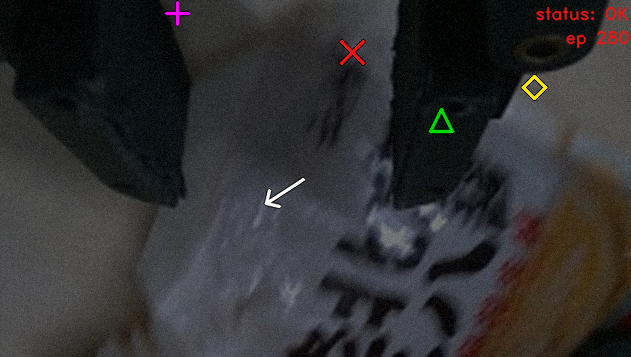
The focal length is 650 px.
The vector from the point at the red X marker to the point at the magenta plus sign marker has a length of 3.1 cm.
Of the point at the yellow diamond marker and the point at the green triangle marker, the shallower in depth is the point at the green triangle marker.
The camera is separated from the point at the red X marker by 11.7 cm.
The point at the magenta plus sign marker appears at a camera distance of 11.4 cm.
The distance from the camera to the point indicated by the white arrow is 11.8 cm.
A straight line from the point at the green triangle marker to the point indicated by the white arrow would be 5.3 cm long.
